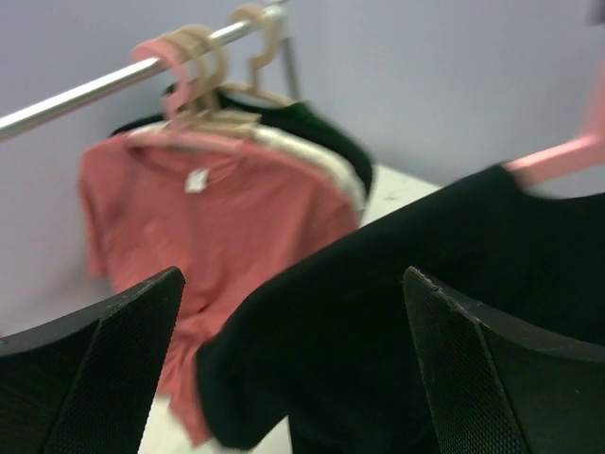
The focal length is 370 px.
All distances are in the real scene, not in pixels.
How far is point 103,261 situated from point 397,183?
66.8cm

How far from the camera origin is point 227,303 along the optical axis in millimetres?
640

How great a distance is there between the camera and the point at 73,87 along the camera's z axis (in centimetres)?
55.2

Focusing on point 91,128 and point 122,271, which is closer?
point 91,128

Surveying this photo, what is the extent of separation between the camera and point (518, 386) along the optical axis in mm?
71

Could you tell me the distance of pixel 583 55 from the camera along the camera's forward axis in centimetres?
60.5

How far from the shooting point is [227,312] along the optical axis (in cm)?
63.0

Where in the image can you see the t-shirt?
(397,312)

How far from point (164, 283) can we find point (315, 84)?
942 millimetres

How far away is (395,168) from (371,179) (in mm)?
505

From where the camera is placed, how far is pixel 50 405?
0.240 ft

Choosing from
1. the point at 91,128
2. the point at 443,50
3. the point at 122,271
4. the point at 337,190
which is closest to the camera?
the point at 337,190

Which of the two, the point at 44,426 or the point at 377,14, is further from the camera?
the point at 377,14

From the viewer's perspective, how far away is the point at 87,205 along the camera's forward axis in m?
0.619

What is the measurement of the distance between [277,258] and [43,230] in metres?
0.405

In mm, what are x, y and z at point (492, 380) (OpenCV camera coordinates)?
(40, 33, 80)

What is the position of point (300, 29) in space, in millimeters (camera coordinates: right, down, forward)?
(-20, -468, 856)

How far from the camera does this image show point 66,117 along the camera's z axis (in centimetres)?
56.2
